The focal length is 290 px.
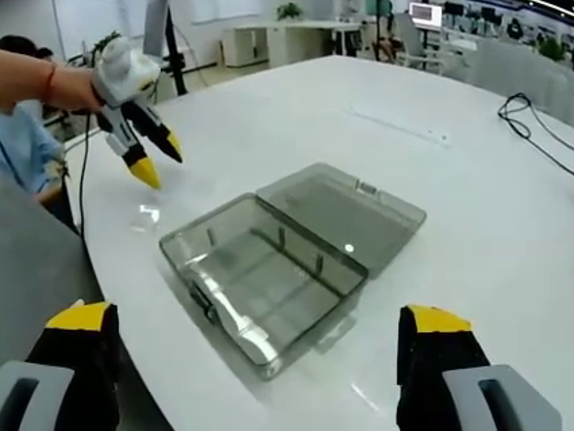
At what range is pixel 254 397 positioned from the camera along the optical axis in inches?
7.36

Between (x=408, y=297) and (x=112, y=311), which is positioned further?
(x=408, y=297)

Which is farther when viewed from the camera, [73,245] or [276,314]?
[73,245]

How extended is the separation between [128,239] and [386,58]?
13.562 ft

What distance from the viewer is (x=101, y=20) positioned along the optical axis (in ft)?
10.329

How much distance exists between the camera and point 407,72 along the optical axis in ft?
3.022

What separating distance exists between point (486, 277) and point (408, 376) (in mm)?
222

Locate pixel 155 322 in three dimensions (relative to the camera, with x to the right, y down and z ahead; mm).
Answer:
(-120, 104, 237)

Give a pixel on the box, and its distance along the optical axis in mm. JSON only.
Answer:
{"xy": [258, 277], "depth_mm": 279}

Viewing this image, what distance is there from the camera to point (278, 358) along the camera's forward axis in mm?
175

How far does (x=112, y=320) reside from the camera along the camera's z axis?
12.4 cm

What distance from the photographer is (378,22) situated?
2.810 metres

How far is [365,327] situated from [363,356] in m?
0.028

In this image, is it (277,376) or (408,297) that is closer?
(277,376)

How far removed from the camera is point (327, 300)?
0.255 meters

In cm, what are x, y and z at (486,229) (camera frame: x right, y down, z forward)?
(25.8, 2.5, 30.3)

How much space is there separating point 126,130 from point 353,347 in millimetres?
353

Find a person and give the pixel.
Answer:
(8,141)

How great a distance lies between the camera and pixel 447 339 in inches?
4.29
